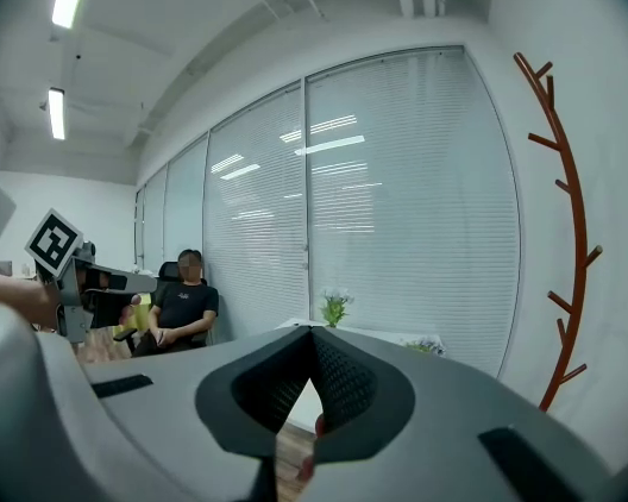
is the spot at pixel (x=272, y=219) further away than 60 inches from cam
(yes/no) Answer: No
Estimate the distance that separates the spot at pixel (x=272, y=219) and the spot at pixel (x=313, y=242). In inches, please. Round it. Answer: 13 inches
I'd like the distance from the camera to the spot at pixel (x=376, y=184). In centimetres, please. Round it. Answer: 84 centimetres
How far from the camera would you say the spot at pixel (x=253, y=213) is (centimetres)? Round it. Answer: 120 centimetres
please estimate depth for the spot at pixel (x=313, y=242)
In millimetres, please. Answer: 1010 millimetres
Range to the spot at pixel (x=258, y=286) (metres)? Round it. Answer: 1.21 metres
